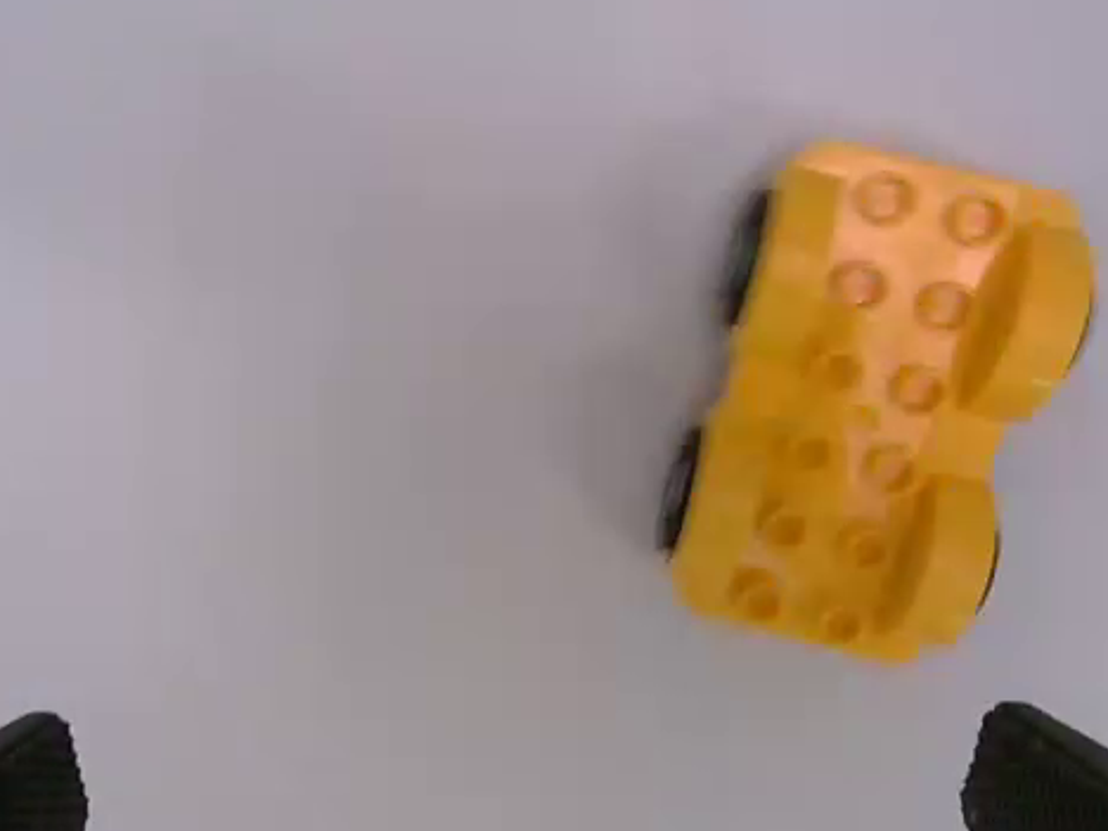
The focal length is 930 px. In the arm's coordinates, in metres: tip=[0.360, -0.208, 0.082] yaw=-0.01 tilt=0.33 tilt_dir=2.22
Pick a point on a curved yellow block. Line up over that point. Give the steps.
Curved yellow block: at (915, 316)
Spot straight below the gripper: (630, 488)
Error right in the image: about 0.051 m
Error up in the image: about 0.040 m
Image right, in the arm's axes = (cos(yaw), sin(yaw)) = (cos(-0.01), sin(-0.01)) = (1.000, -0.010)
Image up, in the arm's axes = (-sin(yaw), cos(yaw)) = (0.010, 1.000)
Move = error right * image right + error up * image up = 0.051 * (1.000, -0.010) + 0.040 * (0.010, 1.000) = (0.051, 0.039) m
New position = tip + move = (0.360, -0.208) + (0.051, 0.039) = (0.411, -0.169) m
Length of the move = sqrt(0.051^2 + 0.039^2) = 0.064 m
Lined up already (within 0.02 m)? 0.064 >= 0.02, so no
